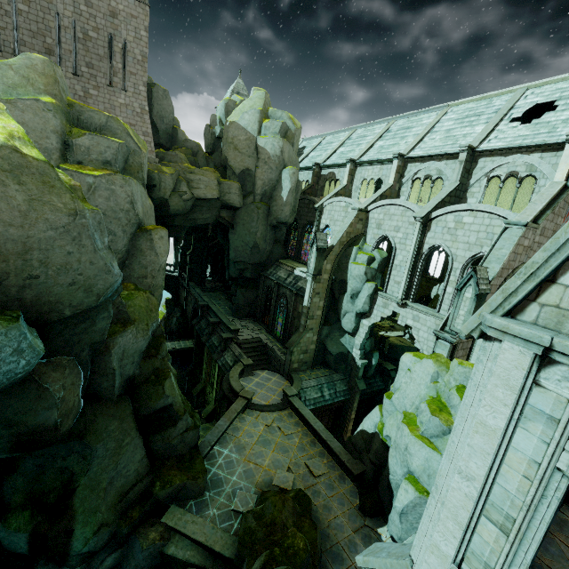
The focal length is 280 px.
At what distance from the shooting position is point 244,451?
55.9 feet

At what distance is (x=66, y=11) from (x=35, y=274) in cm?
2472

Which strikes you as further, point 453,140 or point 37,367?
point 453,140

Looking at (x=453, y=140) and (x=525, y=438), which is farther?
(x=453, y=140)

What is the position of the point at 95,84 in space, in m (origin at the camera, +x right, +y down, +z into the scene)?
(-14.67, -15.50, 22.09)

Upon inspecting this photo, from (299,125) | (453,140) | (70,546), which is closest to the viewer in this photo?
(70,546)

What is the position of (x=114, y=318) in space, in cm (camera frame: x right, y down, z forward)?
(-754, 152, 1260)

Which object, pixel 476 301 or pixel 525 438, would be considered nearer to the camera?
pixel 525 438

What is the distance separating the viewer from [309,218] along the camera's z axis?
103ft

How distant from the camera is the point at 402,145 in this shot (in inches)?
1065

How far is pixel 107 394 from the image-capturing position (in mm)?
12094

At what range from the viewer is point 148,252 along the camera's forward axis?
52.7ft

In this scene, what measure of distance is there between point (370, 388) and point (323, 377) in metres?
5.54

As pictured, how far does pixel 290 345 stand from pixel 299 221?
15.2 metres

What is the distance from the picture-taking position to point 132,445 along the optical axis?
12.7 m

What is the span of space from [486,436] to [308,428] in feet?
56.2

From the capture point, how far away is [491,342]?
4641 mm

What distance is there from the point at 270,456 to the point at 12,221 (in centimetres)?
1652

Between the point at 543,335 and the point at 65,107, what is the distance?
20.1m

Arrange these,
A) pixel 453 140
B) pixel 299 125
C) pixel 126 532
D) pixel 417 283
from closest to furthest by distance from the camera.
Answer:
pixel 126 532 → pixel 417 283 → pixel 453 140 → pixel 299 125

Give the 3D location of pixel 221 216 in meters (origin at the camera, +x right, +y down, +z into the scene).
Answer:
(-6.41, -6.96, 29.11)

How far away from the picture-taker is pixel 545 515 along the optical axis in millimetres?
4129

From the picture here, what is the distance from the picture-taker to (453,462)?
5.04 meters
